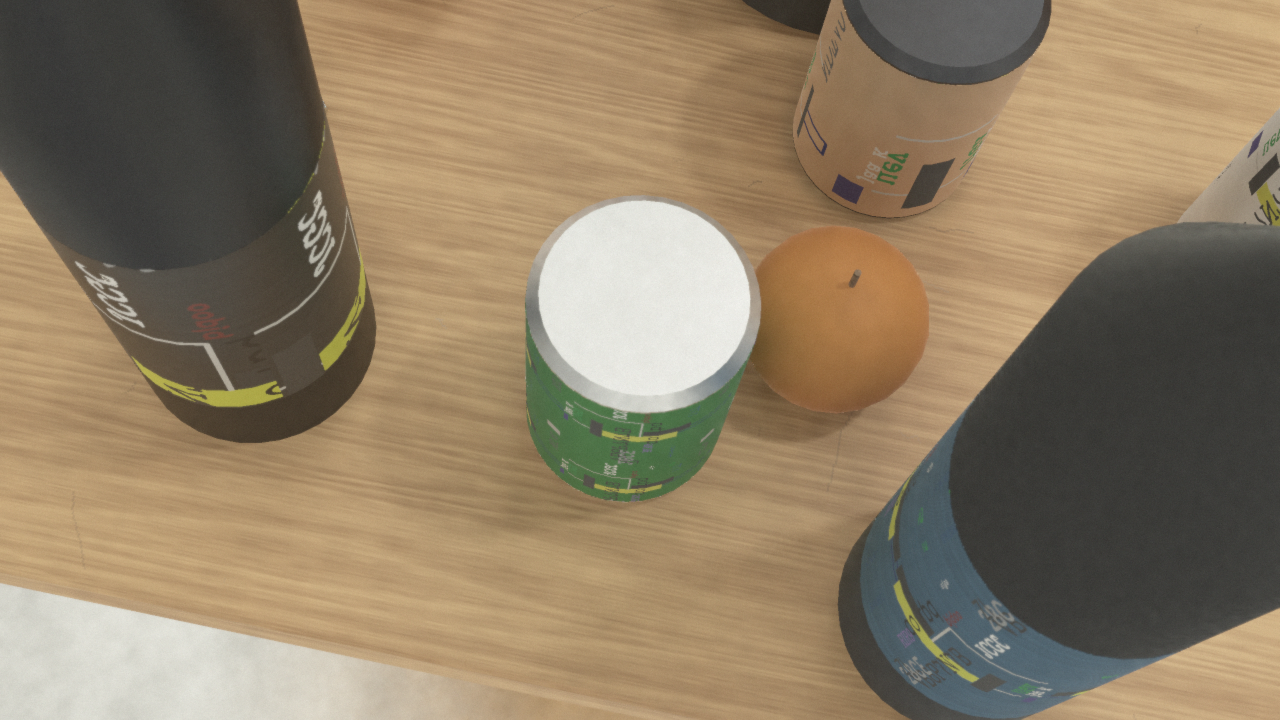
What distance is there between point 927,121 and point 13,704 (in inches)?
43.32

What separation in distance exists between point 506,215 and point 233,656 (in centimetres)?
88.1

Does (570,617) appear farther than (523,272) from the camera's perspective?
No

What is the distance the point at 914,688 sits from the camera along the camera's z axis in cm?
49.7

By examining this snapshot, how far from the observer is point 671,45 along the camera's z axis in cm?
62.5

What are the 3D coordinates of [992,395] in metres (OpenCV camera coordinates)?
(0.088, 0.009, 0.372)

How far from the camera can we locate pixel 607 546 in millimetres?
546

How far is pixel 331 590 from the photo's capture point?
534 mm

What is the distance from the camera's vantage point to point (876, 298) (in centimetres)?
52.1

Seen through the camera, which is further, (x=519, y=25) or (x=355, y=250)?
(x=519, y=25)

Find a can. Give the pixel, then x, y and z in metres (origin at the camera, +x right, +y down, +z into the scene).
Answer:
(909, 96), at (0.093, -0.091, 0.515)

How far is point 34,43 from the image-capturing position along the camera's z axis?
321 millimetres

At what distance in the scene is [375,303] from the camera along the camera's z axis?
0.574 meters

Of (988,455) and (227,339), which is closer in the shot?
(988,455)

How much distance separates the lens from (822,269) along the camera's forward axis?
524 mm

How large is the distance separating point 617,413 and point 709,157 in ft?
0.601

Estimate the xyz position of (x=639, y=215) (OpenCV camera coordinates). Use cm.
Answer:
(0.0, -4.6, 47.3)
